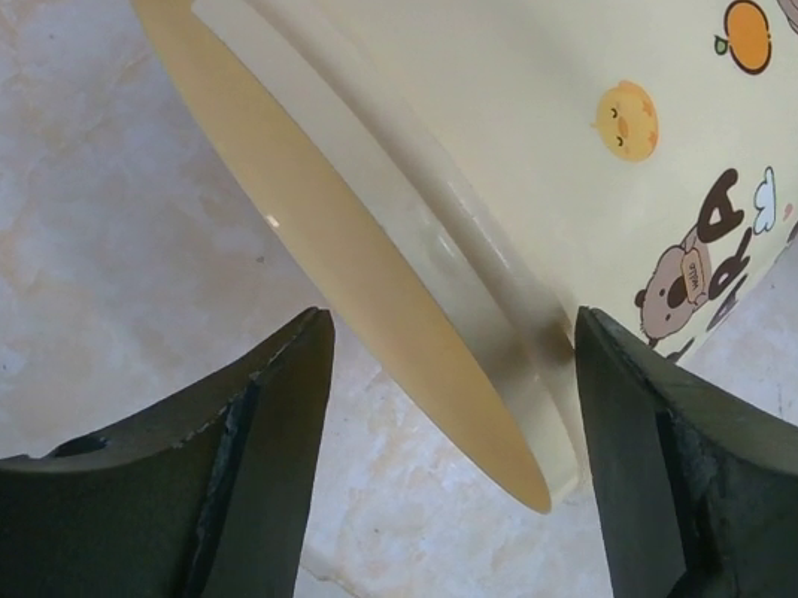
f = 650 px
How far to the side of the end effector does the container near <540, 91> lie?
right by 2.0 cm
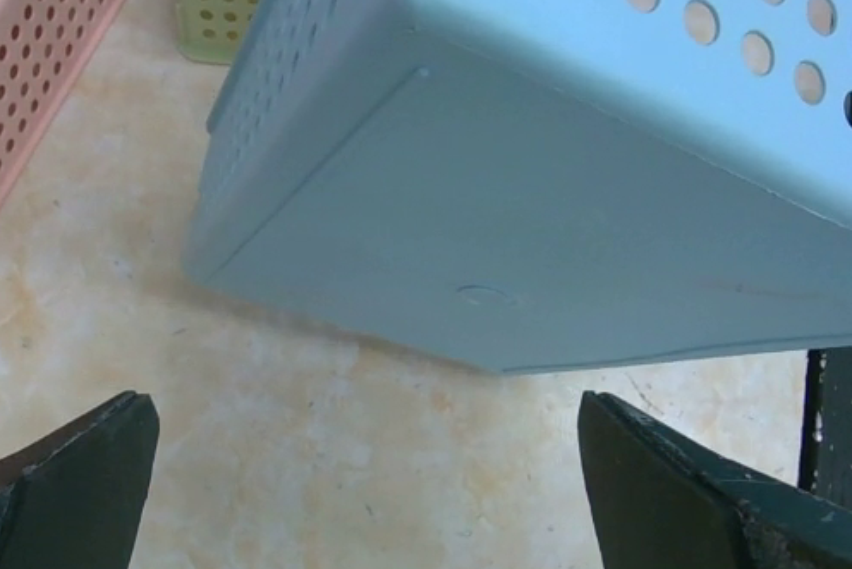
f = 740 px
How far to the side of the end effector does the blue basket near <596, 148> lie?
right by 4.7 cm
